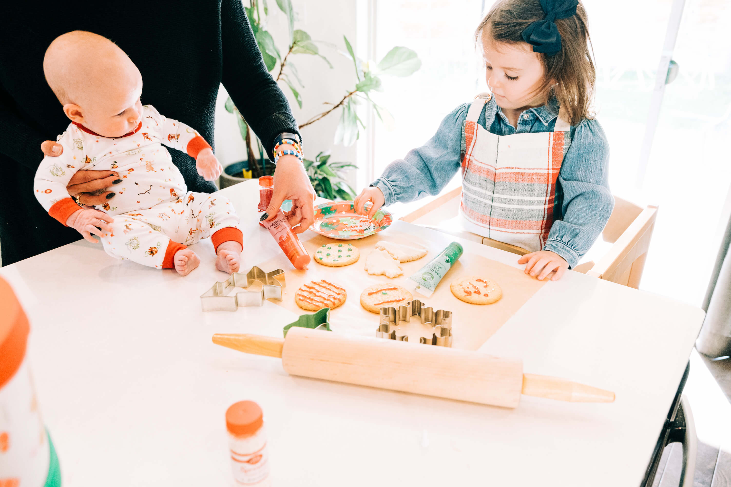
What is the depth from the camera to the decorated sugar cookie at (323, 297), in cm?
78.9
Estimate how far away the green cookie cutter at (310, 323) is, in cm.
70.8
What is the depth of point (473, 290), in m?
0.817
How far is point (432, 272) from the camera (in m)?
0.854
